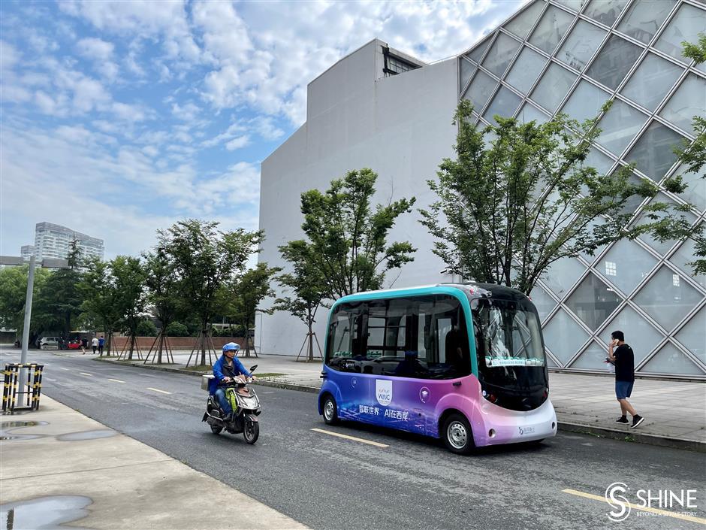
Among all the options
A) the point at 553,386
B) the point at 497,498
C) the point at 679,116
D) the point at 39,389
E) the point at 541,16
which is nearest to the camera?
the point at 497,498

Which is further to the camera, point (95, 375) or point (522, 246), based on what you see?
point (95, 375)

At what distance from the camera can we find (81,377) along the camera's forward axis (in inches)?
891

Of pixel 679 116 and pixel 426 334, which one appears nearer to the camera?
pixel 426 334

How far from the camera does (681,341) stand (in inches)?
770

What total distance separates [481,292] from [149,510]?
5939 millimetres

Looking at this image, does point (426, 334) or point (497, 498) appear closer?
point (497, 498)

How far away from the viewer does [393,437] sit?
955cm

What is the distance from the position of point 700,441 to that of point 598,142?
56.5 feet

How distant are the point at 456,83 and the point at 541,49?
4975 millimetres

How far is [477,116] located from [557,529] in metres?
25.9

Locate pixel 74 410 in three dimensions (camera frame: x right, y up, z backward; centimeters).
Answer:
(-673, -353, -1235)

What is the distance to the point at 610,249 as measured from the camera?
2178 centimetres

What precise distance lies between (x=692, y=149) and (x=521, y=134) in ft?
13.3

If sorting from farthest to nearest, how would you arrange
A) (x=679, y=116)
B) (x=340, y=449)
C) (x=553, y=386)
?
(x=679, y=116), (x=553, y=386), (x=340, y=449)

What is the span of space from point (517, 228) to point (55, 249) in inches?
1561

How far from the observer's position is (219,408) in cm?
933

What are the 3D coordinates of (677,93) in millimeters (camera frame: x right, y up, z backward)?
(13143, 6929, -20656)

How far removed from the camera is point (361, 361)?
10.4 metres

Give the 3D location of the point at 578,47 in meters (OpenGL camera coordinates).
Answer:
(10.80, 10.38, -24.42)

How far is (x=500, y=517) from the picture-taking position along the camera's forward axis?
5051 millimetres

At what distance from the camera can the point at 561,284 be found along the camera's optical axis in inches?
918

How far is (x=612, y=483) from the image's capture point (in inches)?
254
